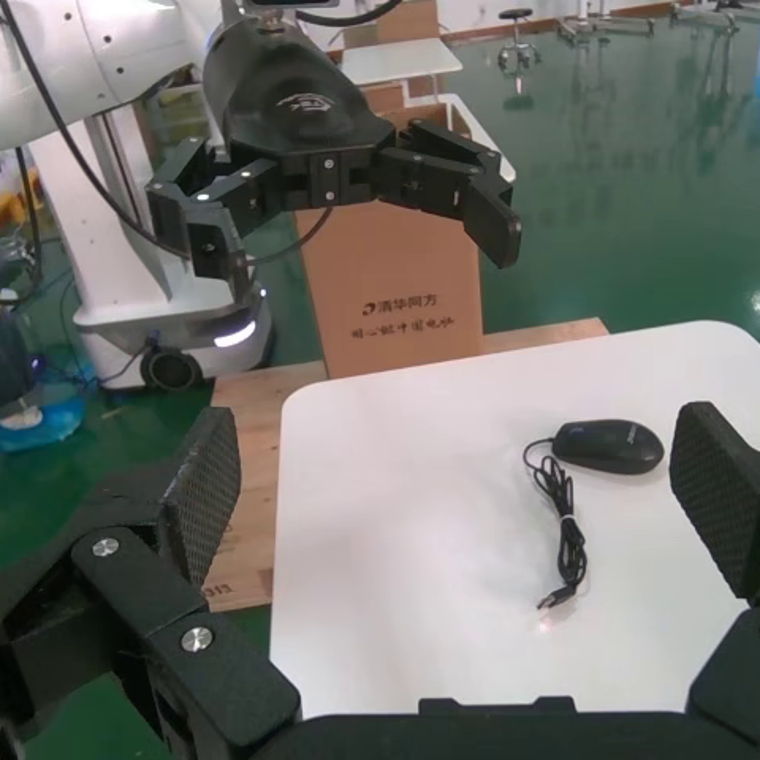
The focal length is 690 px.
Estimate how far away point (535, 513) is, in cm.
64.5
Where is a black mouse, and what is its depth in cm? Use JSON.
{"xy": [607, 447], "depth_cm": 68.2}
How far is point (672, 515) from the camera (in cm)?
63.1
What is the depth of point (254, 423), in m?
2.10
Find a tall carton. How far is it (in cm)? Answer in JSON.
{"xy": [393, 285], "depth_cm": 163.7}
